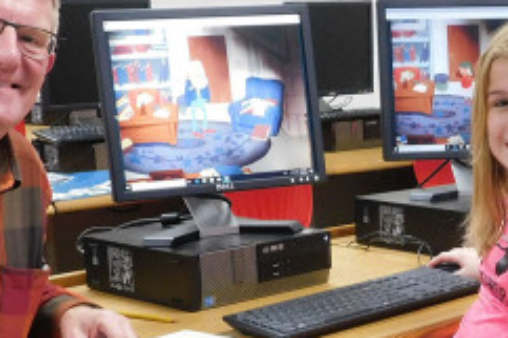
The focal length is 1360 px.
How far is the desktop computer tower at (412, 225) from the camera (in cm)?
266.0
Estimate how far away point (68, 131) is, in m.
4.15
